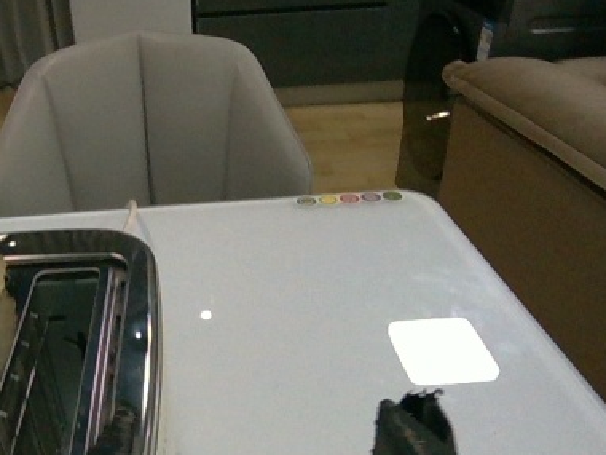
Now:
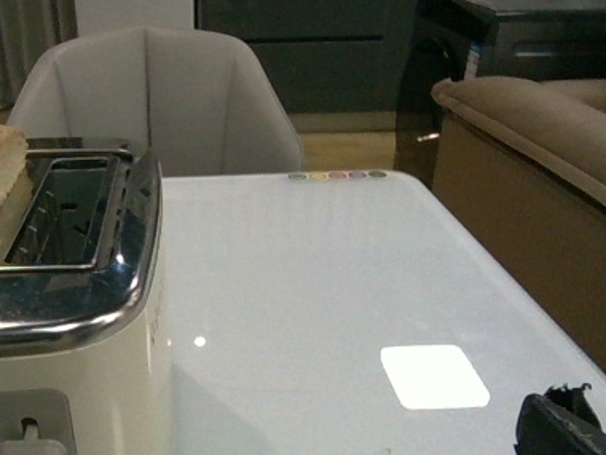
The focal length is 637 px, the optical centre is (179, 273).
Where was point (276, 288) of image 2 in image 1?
[287, 349]
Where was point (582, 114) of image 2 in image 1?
[605, 104]
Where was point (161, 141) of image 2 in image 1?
[160, 154]
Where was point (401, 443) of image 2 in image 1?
out of view
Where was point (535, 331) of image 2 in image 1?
[568, 401]
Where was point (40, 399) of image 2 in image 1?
out of view
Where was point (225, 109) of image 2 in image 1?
[227, 120]
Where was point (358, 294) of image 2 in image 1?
[375, 356]
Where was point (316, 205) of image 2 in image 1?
[327, 238]
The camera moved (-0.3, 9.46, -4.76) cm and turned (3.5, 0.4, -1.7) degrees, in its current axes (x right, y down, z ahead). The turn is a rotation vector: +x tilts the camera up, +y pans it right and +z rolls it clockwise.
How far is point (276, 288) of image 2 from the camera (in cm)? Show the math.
Match in image 1: (287, 349)
Lens distortion: small
Corrected for the turn = (287, 349) rotated by (-3.5, -0.4, 1.7) degrees = (281, 392)
Disparity in y = 392 − 288 = 104 px
Pixels from centre = 392 − 273 = 119 px
Depth = (focal length × move down − pixels from centre × move ahead) / disparity = (637 × 9.46 − 119 × (-4.76)) / 104 = (6026.02 − (-566.44)) / 104 = 6592.46 / 104 = 63.4 cm
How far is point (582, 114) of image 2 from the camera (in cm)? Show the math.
Match in image 1: (605, 104)
Lens distortion: small
Corrected for the turn = (605, 104) rotated by (-3.5, -0.4, 1.7) degrees = (597, 158)
Disparity in y = 158 − 114 = 44 px
Pixels from centre = 158 − 273 = -115 px
Depth = (focal length × move down − pixels from centre × move ahead) / disparity = (637 × 9.46 − (-115) × (-4.76)) / 44 = (6026.02 − 547.4) / 44 = 5478.62 / 44 = 124.5 cm
